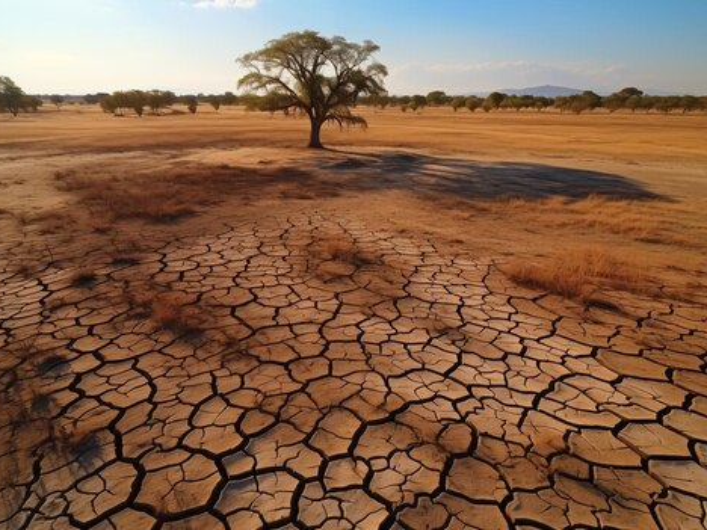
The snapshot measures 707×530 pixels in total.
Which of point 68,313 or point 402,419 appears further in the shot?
point 68,313

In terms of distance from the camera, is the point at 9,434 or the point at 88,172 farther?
the point at 88,172

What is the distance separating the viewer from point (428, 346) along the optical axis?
4500mm

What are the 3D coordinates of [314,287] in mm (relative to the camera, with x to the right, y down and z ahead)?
(-542, 312, 5822)

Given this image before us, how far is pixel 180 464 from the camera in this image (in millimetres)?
2912

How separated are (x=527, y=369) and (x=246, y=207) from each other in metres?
7.65

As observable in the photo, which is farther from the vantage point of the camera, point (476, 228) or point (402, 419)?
point (476, 228)

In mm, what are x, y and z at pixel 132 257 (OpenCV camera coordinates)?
(-3576, -123, 6664)

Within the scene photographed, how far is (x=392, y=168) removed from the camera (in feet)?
56.0

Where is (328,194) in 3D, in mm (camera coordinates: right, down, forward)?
(-719, -1994, 11839)

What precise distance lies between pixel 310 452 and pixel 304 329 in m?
1.81

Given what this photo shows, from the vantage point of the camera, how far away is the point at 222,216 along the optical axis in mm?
9208

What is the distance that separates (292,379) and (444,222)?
6.40 meters

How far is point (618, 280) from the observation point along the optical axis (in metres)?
6.37

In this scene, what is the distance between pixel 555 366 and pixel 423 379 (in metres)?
1.36

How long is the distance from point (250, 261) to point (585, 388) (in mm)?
4790

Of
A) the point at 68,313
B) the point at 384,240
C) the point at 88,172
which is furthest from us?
the point at 88,172

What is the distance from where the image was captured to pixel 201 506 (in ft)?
8.54

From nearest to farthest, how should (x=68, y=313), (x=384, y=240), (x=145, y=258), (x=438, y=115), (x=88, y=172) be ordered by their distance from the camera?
(x=68, y=313) < (x=145, y=258) < (x=384, y=240) < (x=88, y=172) < (x=438, y=115)

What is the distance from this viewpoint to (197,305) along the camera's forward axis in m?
5.18

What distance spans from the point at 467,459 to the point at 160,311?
12.1ft

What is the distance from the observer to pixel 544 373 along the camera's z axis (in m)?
4.11

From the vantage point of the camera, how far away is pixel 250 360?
413cm
